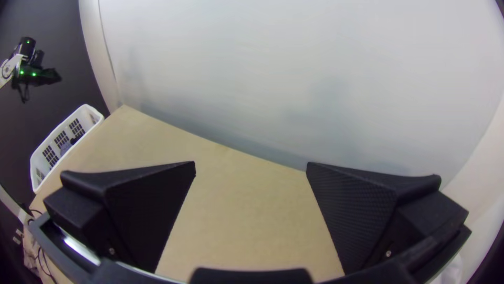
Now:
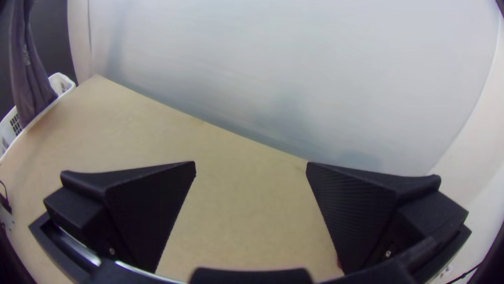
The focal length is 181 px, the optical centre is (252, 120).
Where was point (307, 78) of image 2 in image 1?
[324, 96]
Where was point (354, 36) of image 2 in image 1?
[367, 47]
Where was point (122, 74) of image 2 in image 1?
[147, 101]
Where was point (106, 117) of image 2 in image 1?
[135, 148]
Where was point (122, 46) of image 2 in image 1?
[142, 75]
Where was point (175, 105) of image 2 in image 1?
[201, 128]
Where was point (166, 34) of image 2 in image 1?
[181, 63]
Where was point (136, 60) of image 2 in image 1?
[158, 87]
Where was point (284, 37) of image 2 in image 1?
[295, 58]
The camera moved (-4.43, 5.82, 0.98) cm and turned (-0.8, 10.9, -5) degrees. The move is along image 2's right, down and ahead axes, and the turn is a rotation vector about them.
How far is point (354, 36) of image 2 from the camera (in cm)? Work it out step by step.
Same point in image 1: (367, 47)
Lens distortion: too large to triangulate
Estimated depth: about 36.2 cm
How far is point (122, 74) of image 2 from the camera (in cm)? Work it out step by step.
Same point in image 1: (147, 101)
Lens distortion: too large to triangulate
Estimated depth: about 69.3 cm
